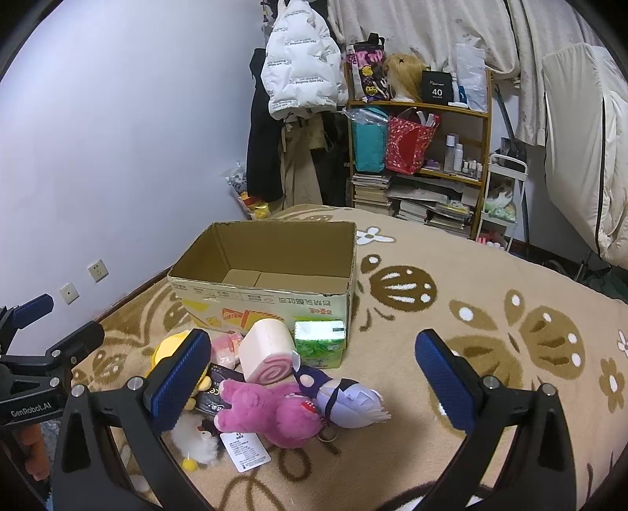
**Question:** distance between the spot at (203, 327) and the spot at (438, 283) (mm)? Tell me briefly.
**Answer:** approx 405mm

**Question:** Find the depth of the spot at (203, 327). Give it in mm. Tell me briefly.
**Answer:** The spot at (203, 327) sits about 352mm away.

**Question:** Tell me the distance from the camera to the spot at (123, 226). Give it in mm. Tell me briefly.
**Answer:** Roughly 882mm from the viewpoint.

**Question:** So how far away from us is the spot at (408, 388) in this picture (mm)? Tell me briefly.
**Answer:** I'd estimate 248mm.

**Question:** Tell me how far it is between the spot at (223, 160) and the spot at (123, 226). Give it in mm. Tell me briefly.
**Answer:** Roughly 653mm in a straight line.

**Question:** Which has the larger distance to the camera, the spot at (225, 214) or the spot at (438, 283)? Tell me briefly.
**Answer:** Looks like the spot at (225, 214).

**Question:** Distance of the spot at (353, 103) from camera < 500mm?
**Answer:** no

